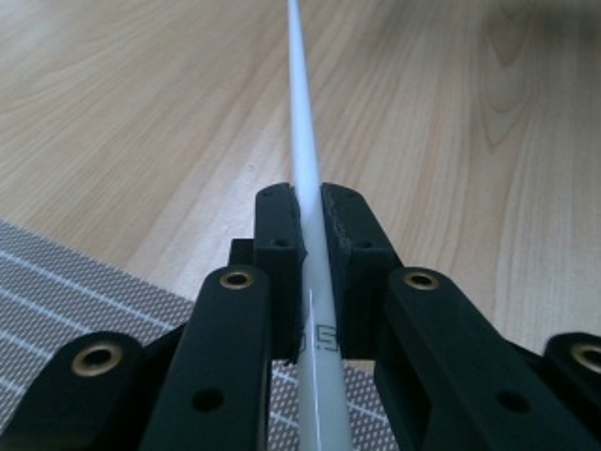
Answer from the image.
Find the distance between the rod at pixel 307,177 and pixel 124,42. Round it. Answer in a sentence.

The straight-line distance between the rod at pixel 307,177 and pixel 124,42 is 18 cm.

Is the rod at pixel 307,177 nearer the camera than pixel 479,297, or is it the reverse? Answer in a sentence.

Of the rod at pixel 307,177 and pixel 479,297, the one in front from the camera's view is the rod at pixel 307,177.

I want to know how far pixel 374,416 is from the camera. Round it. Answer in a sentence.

The distance from the camera to pixel 374,416 is 14 cm.

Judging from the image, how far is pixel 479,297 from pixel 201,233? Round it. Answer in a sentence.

As the crow flies, pixel 479,297 to pixel 201,233 is 11 cm.

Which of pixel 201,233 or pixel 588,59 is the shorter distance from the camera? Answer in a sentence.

Measured from the camera, the closer of pixel 201,233 and pixel 588,59 is pixel 201,233.

